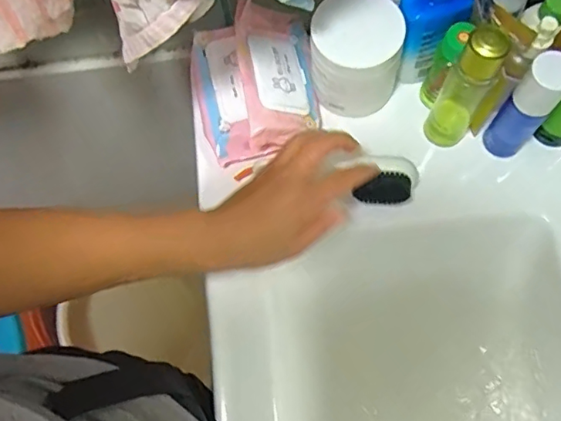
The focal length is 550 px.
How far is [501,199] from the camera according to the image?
74.2 centimetres

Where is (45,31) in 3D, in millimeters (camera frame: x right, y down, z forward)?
(-181, -139, 434)

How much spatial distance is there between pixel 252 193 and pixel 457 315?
0.997 feet

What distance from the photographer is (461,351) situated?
0.62 metres

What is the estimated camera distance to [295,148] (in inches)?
18.84

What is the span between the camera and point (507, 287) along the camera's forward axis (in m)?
0.61

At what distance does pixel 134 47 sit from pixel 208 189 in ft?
0.64

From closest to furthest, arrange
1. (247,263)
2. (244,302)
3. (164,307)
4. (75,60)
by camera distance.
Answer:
1. (247,263)
2. (244,302)
3. (75,60)
4. (164,307)

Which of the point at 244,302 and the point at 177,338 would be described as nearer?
the point at 244,302

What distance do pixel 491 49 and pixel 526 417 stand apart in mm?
399

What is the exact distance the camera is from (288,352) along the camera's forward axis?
591mm

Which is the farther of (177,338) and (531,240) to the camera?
(177,338)

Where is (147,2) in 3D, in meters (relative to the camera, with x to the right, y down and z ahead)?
(-0.094, -0.147, 0.394)

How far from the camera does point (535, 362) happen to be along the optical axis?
1.978ft

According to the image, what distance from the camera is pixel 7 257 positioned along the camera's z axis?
1.241 ft

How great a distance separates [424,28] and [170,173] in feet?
1.71

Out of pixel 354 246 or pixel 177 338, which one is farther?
pixel 177 338

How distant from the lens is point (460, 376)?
61.9 cm

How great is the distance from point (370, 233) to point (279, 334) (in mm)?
144

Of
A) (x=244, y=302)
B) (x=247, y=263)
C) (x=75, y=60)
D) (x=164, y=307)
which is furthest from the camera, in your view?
(x=164, y=307)

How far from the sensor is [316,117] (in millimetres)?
584

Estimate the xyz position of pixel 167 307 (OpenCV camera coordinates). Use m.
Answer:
(-0.228, 0.197, 1.138)

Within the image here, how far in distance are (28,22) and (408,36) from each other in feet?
1.08
